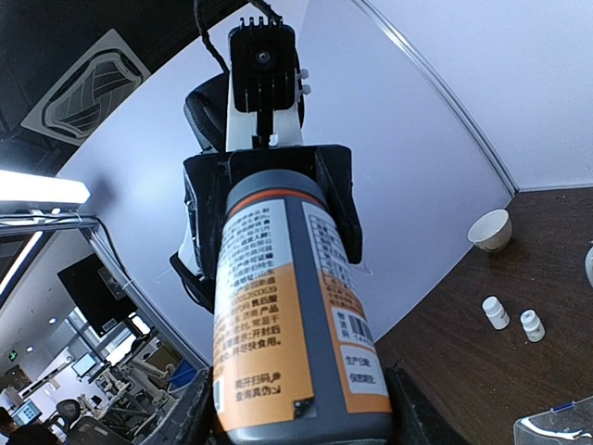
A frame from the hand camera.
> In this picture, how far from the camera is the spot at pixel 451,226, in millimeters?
820mm
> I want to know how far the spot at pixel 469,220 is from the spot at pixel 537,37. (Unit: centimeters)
54cm
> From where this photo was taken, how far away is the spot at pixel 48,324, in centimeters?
319cm
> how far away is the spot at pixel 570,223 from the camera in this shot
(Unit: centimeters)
50cm
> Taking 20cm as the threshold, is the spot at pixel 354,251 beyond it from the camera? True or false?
false
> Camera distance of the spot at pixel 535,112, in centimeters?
58cm
